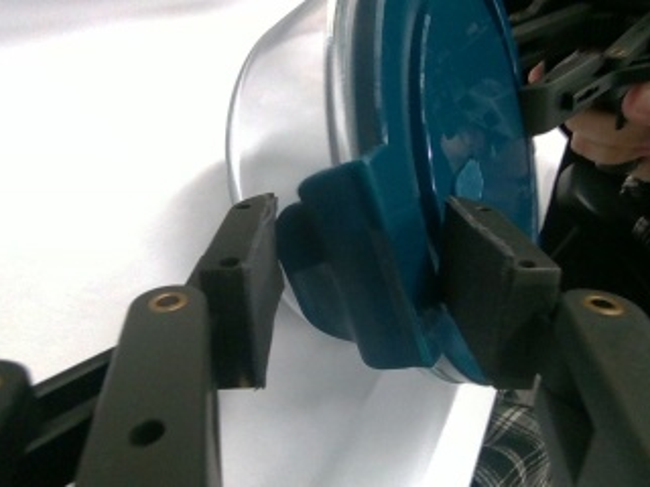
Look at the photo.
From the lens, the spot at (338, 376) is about 17.0 cm away.
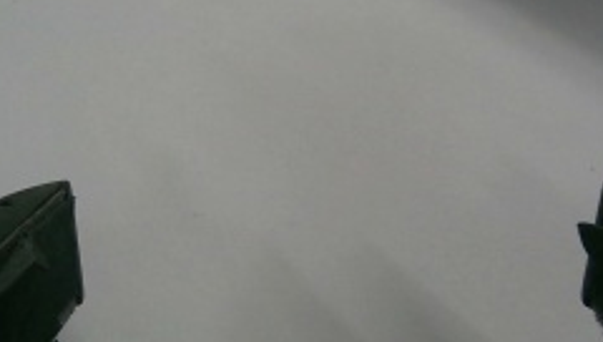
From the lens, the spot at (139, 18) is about 18.3 cm away.
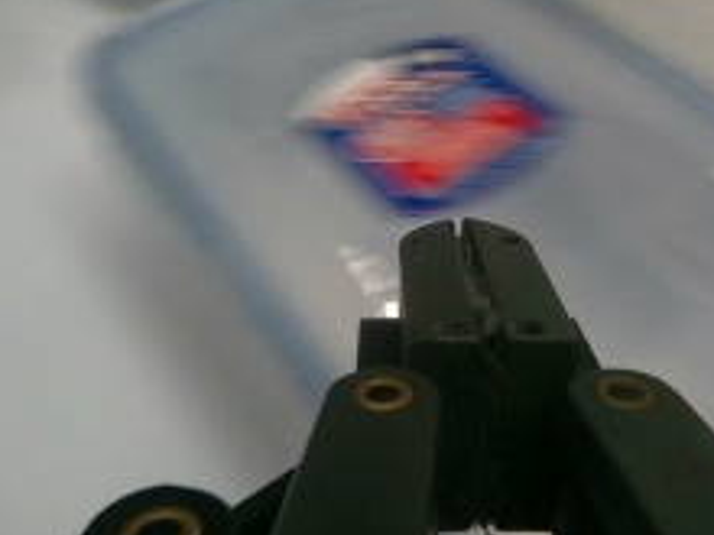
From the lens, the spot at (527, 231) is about 23.4 cm away.
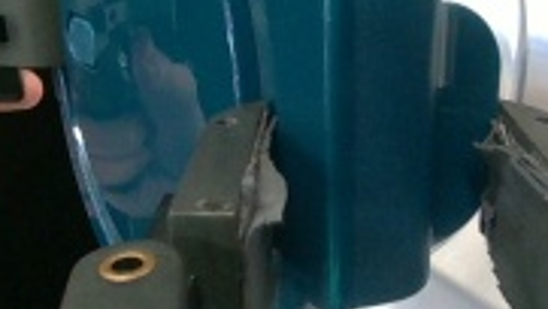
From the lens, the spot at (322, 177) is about 8.9 cm away.
